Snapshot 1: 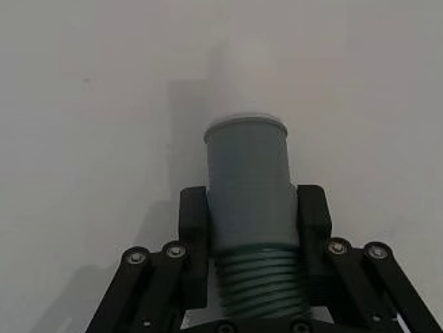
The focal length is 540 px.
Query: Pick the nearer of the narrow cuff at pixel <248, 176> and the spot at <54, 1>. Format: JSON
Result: {"answer": "narrow cuff at pixel <248, 176>"}
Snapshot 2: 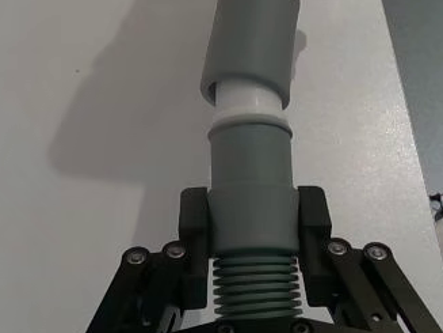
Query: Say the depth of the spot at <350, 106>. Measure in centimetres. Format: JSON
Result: {"answer_cm": 25.9}
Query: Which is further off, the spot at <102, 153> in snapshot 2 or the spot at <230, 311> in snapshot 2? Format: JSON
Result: {"answer": "spot at <102, 153> in snapshot 2"}
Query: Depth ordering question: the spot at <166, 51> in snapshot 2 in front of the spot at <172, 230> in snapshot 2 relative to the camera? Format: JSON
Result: {"answer": false}
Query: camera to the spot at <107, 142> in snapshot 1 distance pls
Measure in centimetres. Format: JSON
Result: {"answer_cm": 17.5}
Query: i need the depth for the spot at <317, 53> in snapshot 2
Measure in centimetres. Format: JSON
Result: {"answer_cm": 26.8}
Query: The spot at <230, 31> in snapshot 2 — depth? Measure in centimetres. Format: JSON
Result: {"answer_cm": 17.2}
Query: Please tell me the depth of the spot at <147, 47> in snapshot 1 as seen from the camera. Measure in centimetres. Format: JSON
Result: {"answer_cm": 19.0}
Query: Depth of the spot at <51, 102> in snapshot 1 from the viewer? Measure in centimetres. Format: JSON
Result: {"answer_cm": 17.9}
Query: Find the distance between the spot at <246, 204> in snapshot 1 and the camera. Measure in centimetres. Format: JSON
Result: {"answer_cm": 15.0}
